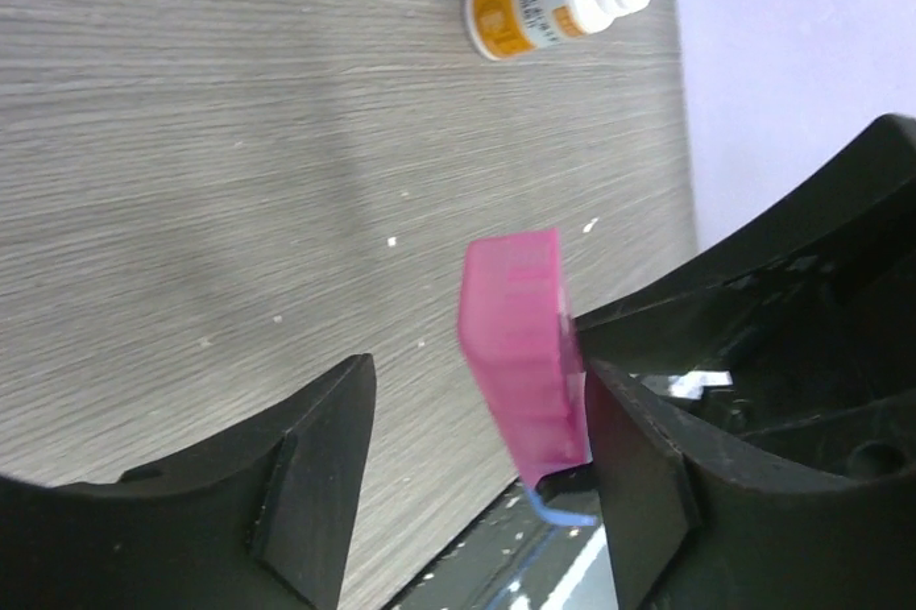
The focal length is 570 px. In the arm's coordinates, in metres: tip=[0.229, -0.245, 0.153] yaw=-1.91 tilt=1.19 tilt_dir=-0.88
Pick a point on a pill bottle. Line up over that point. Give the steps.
Pill bottle: pixel (527, 13)
Going straight down, the gripper lands at: (209, 349)
Gap right in the picture ~ 0.156 m
Gap up in the picture ~ 0.194 m
Picture right, in the arm's axes = (cos(yaw), sin(yaw)) = (cos(-1.91), sin(-1.91)) = (-0.333, -0.943)
Picture up, in the arm's axes = (-sin(yaw), cos(yaw)) = (0.943, -0.333)
Move = gap right * picture right + gap up * picture up = 0.156 * (-0.333, -0.943) + 0.194 * (0.943, -0.333) = (0.131, -0.212) m
New position = tip + move = (0.229, -0.245) + (0.131, -0.212) = (0.360, -0.457) m
Distance to move = sqrt(0.131**2 + (-0.212)**2) = 0.249 m
Already lined up (within 0.02 m)? 0.249 >= 0.02, so no
